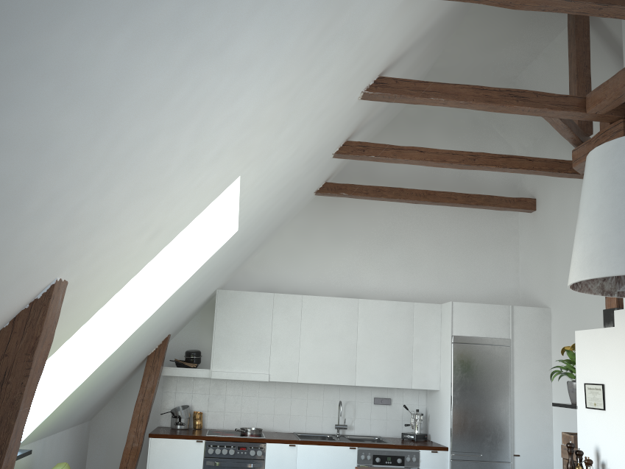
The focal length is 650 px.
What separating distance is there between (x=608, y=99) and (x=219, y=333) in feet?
13.7

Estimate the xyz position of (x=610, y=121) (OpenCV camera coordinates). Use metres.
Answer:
(2.18, -0.83, 4.82)

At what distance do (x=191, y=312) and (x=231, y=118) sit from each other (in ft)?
14.2

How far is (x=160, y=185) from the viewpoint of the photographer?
2473 millimetres

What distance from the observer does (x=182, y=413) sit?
22.0 ft

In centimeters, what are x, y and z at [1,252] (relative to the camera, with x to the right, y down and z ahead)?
(-86, 5, 179)

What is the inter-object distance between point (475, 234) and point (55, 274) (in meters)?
6.12

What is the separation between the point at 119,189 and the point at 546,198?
5934mm

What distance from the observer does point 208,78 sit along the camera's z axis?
2.04 m

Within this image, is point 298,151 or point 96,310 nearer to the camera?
point 96,310

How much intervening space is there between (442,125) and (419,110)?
0.32m

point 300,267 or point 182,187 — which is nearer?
point 182,187

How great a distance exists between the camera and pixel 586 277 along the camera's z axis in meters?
2.30

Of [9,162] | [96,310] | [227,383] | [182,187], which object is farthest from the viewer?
[227,383]

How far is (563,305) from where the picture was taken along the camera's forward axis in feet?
21.7

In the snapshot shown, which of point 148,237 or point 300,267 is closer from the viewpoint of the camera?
point 148,237

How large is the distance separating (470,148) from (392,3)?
492 cm

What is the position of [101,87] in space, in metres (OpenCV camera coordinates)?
(-0.50, -0.34, 1.53)

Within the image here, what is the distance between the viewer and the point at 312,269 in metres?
7.39

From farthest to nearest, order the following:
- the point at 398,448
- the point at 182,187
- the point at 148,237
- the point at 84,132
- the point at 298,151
the point at 398,448, the point at 298,151, the point at 148,237, the point at 182,187, the point at 84,132

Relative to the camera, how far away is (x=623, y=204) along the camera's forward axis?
225cm

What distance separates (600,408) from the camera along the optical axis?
464cm

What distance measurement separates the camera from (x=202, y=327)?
712cm
